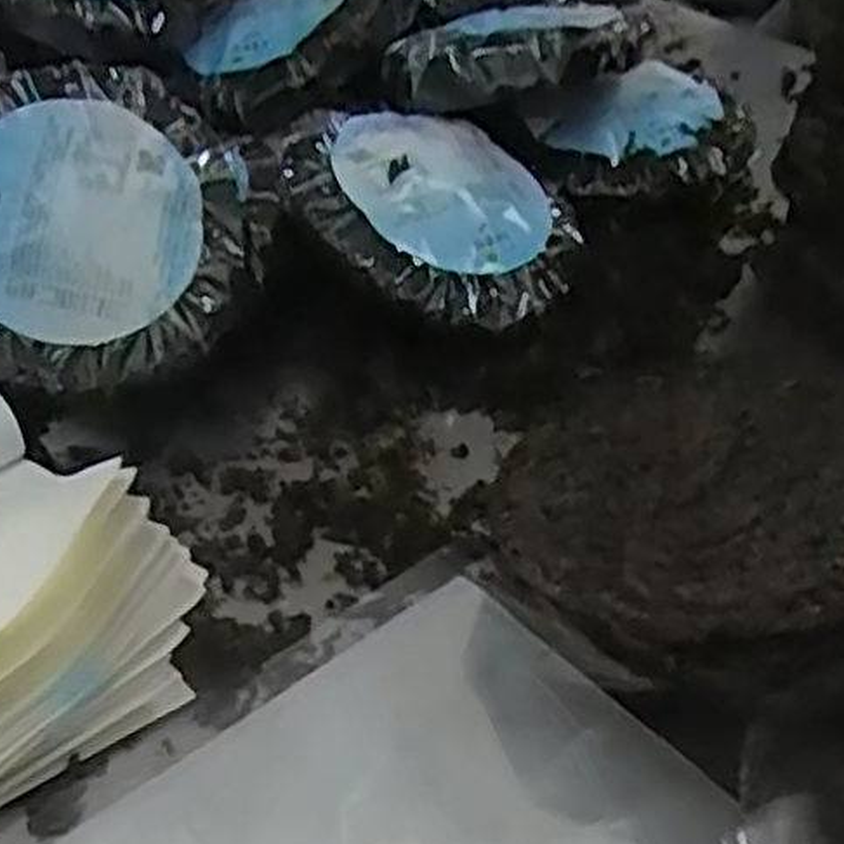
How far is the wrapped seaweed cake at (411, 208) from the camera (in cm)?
73.8
